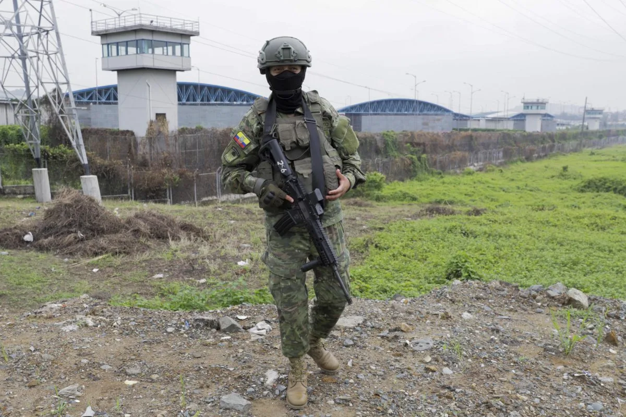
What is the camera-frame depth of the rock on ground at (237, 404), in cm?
298.4
